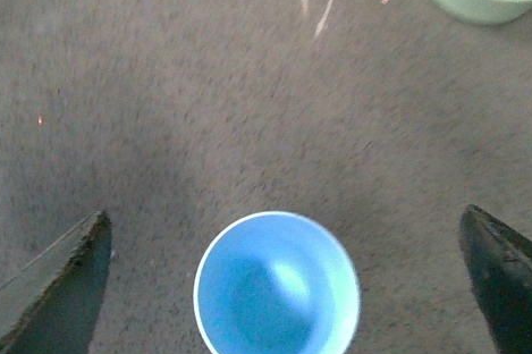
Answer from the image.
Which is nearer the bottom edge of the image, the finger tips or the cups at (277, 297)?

the cups at (277, 297)

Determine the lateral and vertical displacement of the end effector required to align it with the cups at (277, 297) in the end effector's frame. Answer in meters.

0.012 m to the right, 0.175 m down

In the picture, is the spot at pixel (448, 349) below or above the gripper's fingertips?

below

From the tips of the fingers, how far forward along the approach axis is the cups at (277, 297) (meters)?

0.118 m

